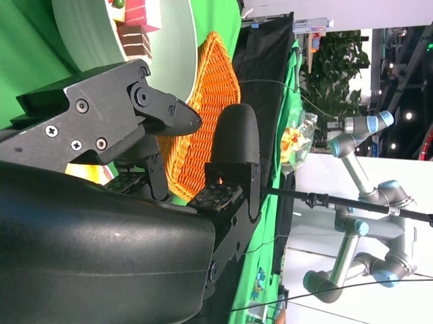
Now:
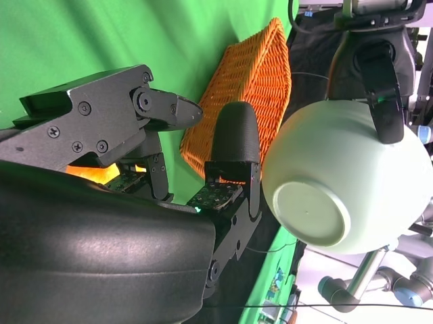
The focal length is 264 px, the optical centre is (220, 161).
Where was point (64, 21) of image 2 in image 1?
[4, 49]
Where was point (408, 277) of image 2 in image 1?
[383, 259]
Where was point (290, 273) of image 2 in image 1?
[273, 273]
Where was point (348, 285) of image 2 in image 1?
[330, 276]
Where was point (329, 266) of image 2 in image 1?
[310, 260]
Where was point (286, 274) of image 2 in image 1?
[268, 273]
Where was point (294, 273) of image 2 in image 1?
[278, 272]
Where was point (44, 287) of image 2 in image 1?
on the gripper
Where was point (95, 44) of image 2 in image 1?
[38, 68]
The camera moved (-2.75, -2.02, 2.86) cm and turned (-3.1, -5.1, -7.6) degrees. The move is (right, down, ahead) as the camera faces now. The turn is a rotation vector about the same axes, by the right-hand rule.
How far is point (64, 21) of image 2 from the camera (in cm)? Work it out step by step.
Same point in image 1: (4, 49)
Lens distortion: small
With the camera's turn undone = (4, 49) rotated by (3.1, 5.1, 7.6) degrees = (52, 14)
Shift in x = 52 - 64 = -12 px
Pixels from centre = 52 - 220 = -168 px
Depth = (focal length × move right - pixels from centre × move ahead) / shift = (264 × (-2.75) - (-168) × 2.86) / (-12) = (-726 - (-480.48)) / (-12) = -245.52 / (-12) = 20.5 cm
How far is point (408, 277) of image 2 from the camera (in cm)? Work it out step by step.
Same point in image 1: (383, 259)
Lens distortion: small
With the camera's turn undone = (383, 259) rotated by (3.1, 5.1, 7.6) degrees = (399, 271)
Shift in x = 399 - 408 = -9 px, too small to triangulate
Depth ≈ 134.2 cm
